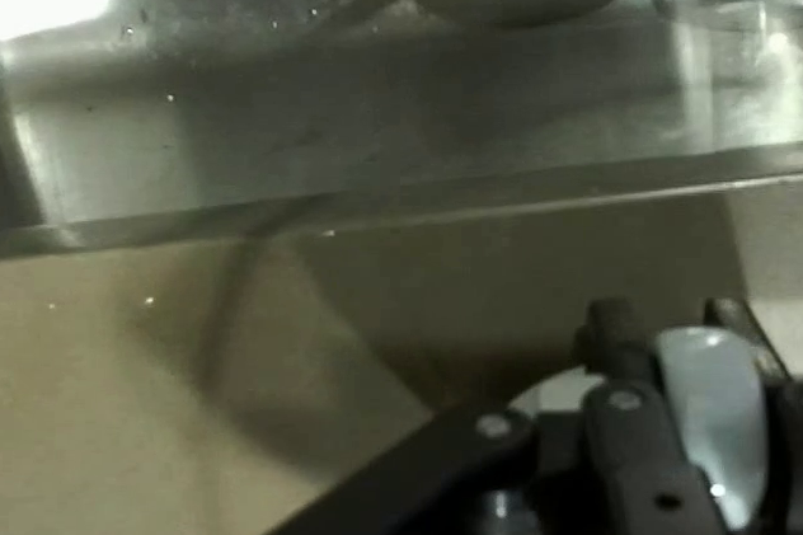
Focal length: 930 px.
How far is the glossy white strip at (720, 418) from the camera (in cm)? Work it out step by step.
Physical size ≈ 3.2 cm
Edge pixels: (701, 327), (745, 531)
Size in the image = √((745 - 701)² + (531 - 327)²) = 209 px
Depth = focal length · physical size / size in the image = 930 · 3.2 / 209 = 14.2 cm
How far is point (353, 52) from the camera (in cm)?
37.7
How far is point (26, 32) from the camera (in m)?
0.391
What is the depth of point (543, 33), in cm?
36.6
